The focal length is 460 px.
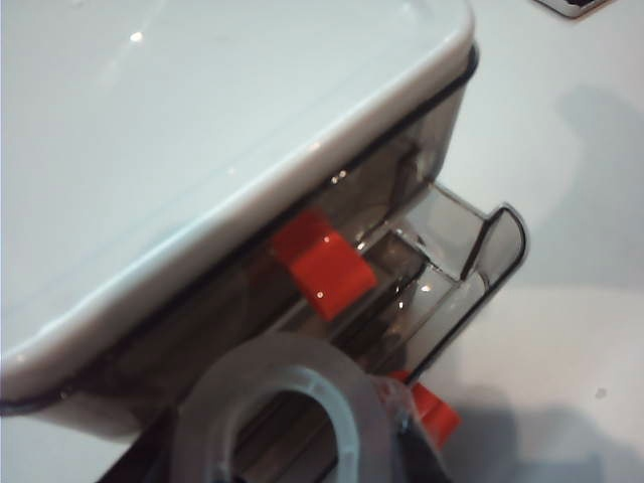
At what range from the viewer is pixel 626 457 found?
19.6 centimetres

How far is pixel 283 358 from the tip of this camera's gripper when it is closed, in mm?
15

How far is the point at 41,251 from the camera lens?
77 mm

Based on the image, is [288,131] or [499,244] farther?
[499,244]

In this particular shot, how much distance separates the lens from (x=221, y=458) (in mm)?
90

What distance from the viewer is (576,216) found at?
25.9 centimetres

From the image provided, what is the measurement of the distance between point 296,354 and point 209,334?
0.021m

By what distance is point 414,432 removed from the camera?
88mm

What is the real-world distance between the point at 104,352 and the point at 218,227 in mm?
30

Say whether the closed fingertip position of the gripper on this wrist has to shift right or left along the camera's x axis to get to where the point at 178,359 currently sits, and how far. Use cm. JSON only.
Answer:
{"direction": "left", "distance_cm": 2.6}

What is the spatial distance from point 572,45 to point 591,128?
8.3 cm

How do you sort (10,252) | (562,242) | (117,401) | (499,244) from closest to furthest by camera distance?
(10,252)
(117,401)
(499,244)
(562,242)

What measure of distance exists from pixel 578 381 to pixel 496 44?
0.245m

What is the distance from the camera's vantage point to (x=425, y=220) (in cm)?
17.1

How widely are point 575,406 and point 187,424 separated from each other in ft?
0.603

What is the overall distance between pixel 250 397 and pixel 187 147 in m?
0.055

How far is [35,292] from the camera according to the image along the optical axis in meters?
0.073

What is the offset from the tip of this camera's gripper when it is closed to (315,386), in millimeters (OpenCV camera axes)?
(6, -5, 10)

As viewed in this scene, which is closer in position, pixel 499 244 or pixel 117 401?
pixel 117 401

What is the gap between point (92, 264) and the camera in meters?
0.076

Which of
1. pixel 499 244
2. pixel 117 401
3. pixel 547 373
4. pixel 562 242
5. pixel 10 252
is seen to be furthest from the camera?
pixel 562 242

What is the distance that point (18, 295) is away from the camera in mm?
73

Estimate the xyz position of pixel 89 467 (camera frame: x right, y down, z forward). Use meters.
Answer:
(-0.107, 0.099, 0.203)

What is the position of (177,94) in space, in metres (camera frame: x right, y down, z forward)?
(-0.032, -0.031, 0.095)

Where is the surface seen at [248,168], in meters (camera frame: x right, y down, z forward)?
(-0.015, -0.014, 0.083)

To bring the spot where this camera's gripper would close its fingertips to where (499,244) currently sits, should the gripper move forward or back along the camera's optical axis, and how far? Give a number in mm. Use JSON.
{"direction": "forward", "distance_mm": 60}

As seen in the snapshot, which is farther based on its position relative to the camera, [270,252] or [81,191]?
[270,252]
